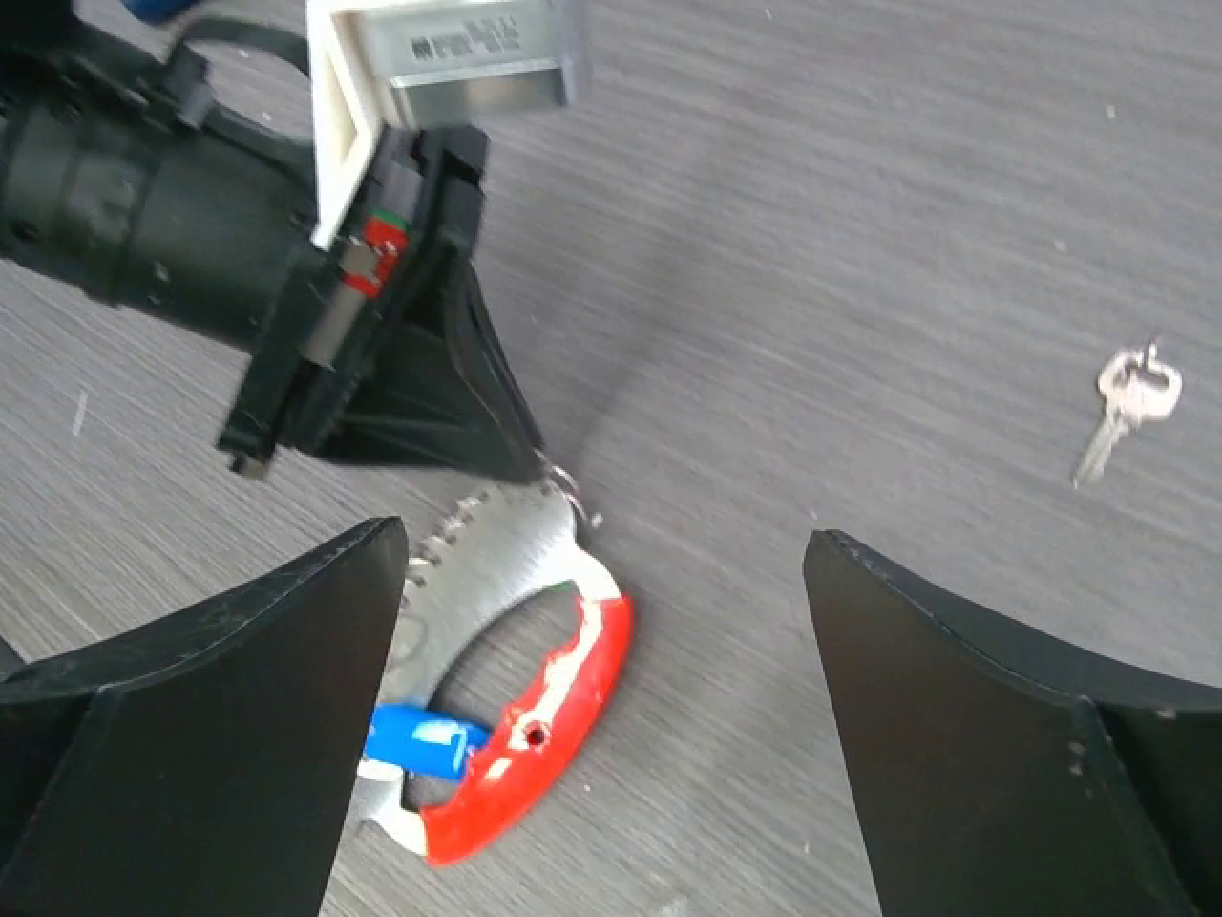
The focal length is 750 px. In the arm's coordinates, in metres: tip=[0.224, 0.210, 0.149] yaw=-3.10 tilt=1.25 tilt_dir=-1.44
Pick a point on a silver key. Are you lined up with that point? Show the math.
Silver key: at (1127, 405)
Where the gripper would land if lowered vertically: (698, 636)
Gap right in the image ≈ 0.153 m
Gap up in the image ≈ 0.073 m
Image right, in the arm's axes = (cos(yaw), sin(yaw)) = (cos(-3.10), sin(-3.10)) = (-0.999, -0.042)
Image up, in the arm's axes = (-sin(yaw), cos(yaw)) = (0.042, -0.999)
Move = gap right · image right + gap up · image up = 0.153 · (-0.999, -0.042) + 0.073 · (0.042, -0.999) = (-0.150, -0.079) m
Goal = tip + move = (0.224, 0.210) + (-0.150, -0.079) = (0.074, 0.131) m
Distance to move = √((-0.150)² + (-0.079)²) = 0.170 m
Lined up (within 0.02 m)? 0.170 ≥ 0.02, so no
